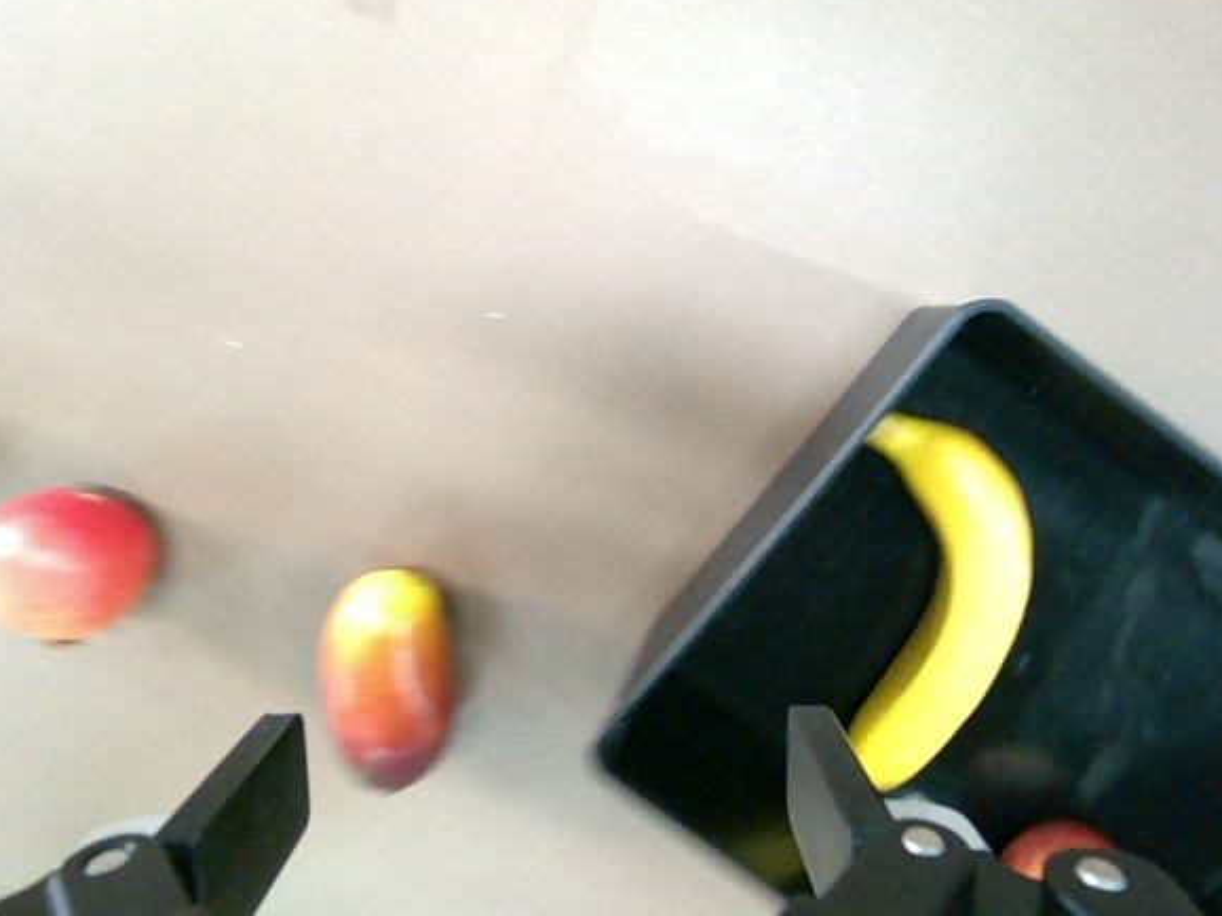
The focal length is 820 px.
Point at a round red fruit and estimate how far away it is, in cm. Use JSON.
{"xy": [60, 564], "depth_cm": 41.4}
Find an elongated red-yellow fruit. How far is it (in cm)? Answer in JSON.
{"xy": [387, 672], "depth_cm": 41.1}
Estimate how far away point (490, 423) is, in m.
0.418
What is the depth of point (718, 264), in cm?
38.1
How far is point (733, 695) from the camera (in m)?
0.433
